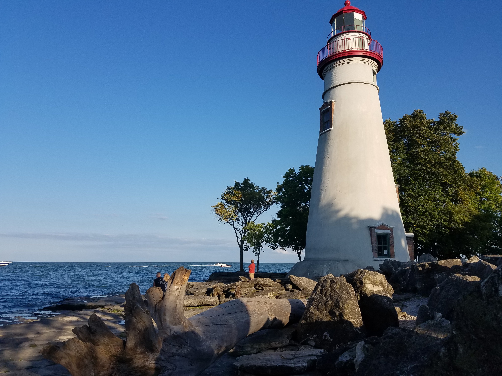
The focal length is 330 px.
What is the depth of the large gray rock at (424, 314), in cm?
582.0
